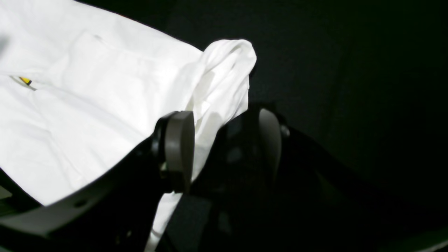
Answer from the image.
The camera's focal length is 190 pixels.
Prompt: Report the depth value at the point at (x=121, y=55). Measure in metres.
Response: 0.21

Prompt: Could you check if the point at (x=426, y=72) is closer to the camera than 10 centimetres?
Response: No.

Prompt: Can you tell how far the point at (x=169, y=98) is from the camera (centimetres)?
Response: 20

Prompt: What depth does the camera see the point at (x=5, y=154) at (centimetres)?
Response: 20

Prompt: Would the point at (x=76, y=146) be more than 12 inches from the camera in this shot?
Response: No.

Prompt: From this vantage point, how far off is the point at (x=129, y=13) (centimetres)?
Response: 22

